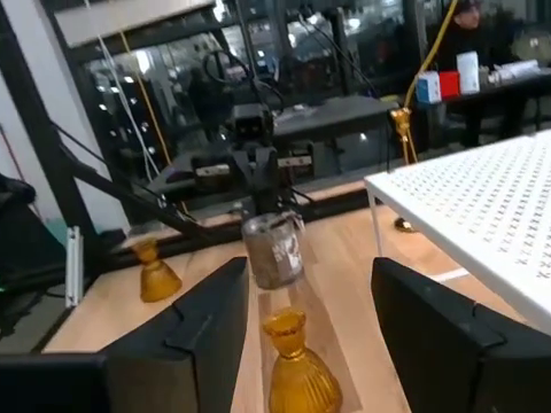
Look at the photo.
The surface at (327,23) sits 304 centimetres from the camera.
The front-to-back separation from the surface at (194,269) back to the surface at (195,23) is 264 centimetres.
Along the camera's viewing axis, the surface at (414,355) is 8 centimetres out.
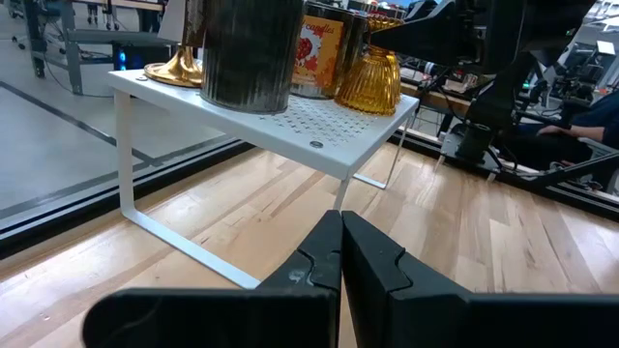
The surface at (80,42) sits 274 centimetres from the camera.
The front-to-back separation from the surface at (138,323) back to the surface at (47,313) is 20 centimetres.
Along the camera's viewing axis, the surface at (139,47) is 303 centimetres out.
